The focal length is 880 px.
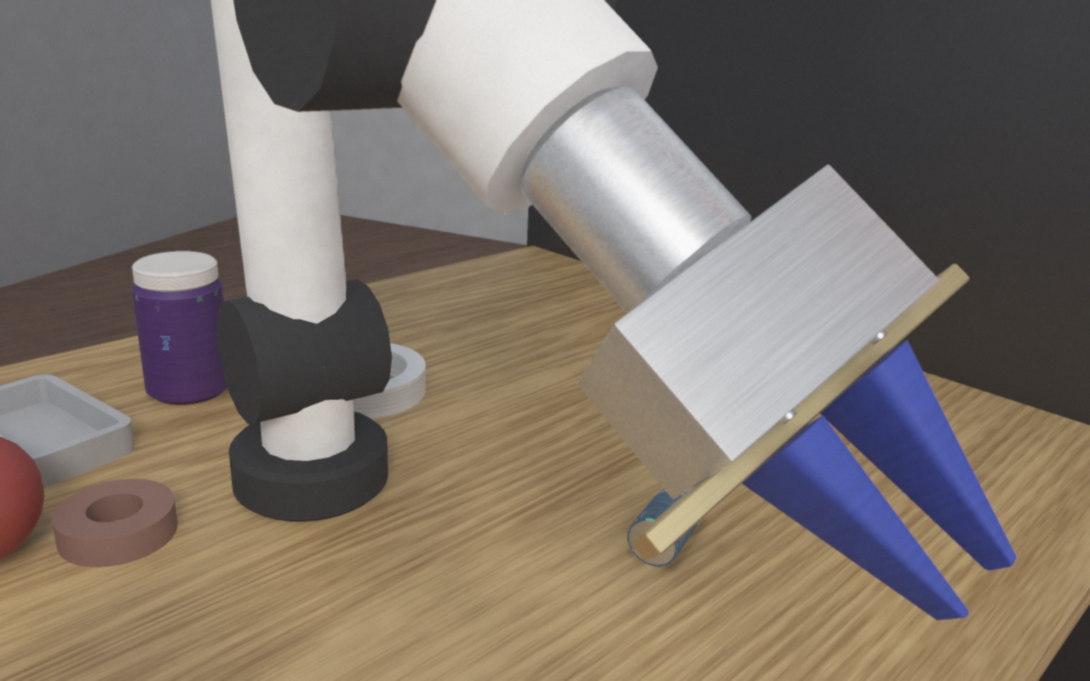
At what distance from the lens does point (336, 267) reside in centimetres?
54.9

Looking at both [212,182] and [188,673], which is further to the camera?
[212,182]

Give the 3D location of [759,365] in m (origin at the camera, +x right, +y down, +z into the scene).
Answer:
(0.050, 0.006, 0.204)

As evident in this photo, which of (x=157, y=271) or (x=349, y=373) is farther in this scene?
(x=157, y=271)

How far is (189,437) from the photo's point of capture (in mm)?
663

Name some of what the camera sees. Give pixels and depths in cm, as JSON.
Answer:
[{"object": "tray", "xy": [60, 420], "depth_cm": 67.0}]

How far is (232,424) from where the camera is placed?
68.5 cm

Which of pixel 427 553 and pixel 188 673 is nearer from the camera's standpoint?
pixel 188 673

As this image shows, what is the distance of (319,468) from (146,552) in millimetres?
111

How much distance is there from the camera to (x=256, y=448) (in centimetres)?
58.3

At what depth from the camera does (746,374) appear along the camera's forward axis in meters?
0.20

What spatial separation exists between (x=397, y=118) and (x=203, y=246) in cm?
110.0

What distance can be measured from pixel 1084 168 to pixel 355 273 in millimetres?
3240

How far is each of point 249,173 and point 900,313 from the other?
0.41 metres

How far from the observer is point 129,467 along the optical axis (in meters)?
0.62

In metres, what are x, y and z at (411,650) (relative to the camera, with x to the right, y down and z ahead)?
(-0.070, 0.163, 0.463)

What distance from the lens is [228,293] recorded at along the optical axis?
340.7cm

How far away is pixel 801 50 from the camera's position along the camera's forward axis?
858mm
